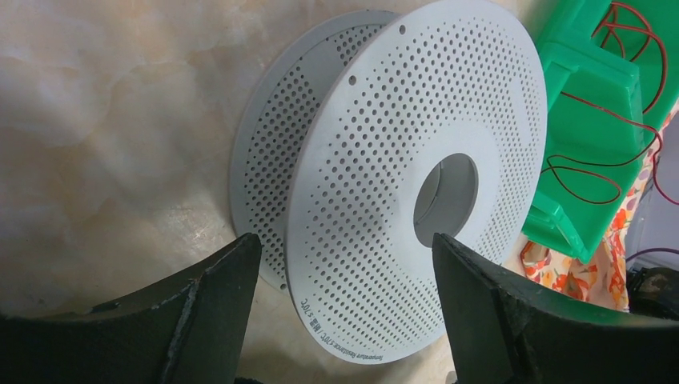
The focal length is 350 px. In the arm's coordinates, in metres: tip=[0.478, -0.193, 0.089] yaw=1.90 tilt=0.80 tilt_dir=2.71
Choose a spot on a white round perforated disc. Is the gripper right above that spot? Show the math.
White round perforated disc: at (427, 131)
Going straight down, the gripper lands at: (342, 235)
Error right in the image ≈ 0.047 m
Error up in the image ≈ 0.042 m
Image right, in the arm's axes = (cos(yaw), sin(yaw)) = (cos(1.90), sin(1.90)) = (-0.323, 0.946)
Image up, in the arm's axes = (-sin(yaw), cos(yaw)) = (-0.946, -0.323)
Move = error right × image right + error up × image up = 0.047 × (-0.323, 0.946) + 0.042 × (-0.946, -0.323) = (-0.055, 0.031) m
New position = tip + move = (0.478, -0.193) + (-0.055, 0.031) = (0.423, -0.162) m
Length of the move = √((-0.055)² + 0.031²) = 0.063 m
Lined up (within 0.02 m)? 0.063 ≥ 0.02, so no
